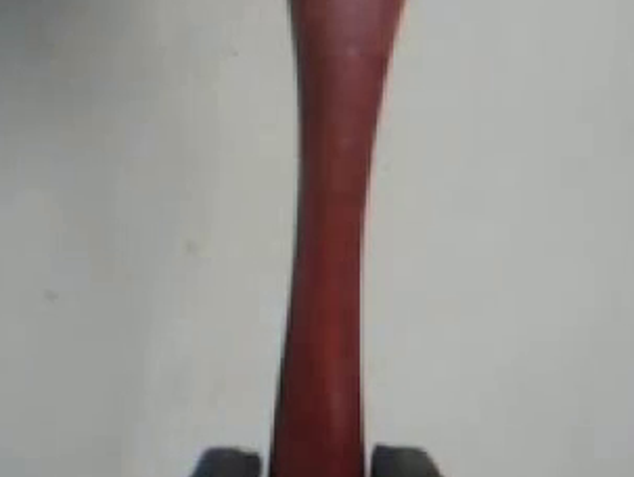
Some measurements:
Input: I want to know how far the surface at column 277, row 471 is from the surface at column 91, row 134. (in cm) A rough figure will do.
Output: 16 centimeters
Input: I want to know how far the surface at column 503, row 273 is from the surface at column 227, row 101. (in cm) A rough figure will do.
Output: 13 centimeters
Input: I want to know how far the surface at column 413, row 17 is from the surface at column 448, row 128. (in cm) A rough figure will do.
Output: 4 centimeters
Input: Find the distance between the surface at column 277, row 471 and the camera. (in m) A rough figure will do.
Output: 0.10 meters
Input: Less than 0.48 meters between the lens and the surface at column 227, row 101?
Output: Yes
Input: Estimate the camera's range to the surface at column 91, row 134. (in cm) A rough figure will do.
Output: 24 centimeters
